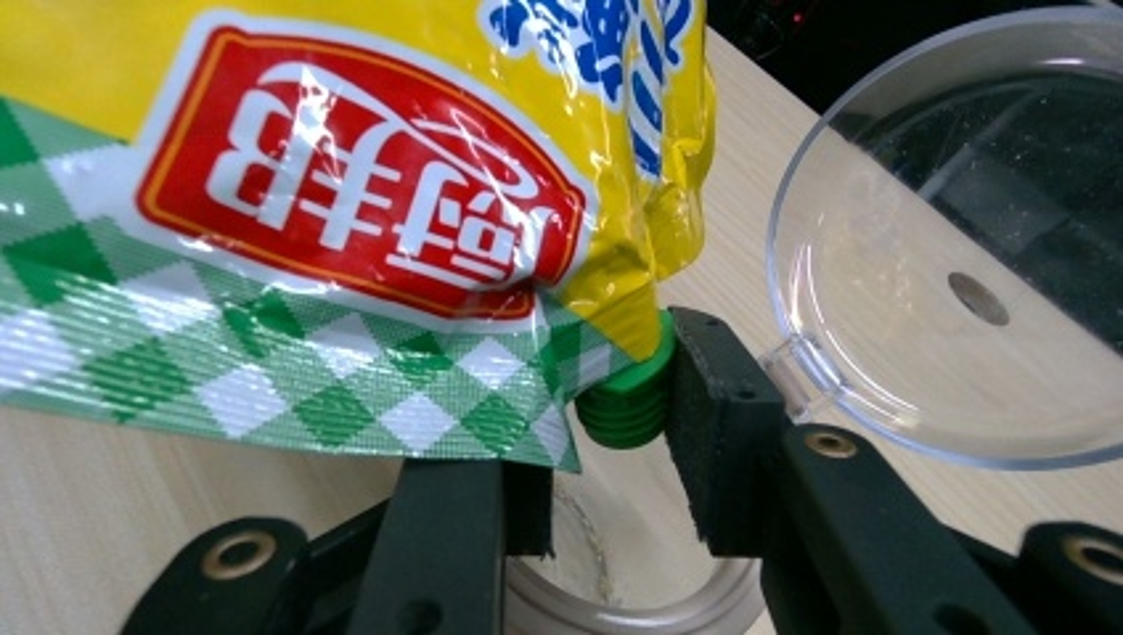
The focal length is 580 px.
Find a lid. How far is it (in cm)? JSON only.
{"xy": [946, 231], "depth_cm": 12.2}
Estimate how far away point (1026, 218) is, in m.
0.113
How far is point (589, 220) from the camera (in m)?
0.075
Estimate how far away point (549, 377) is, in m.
0.074
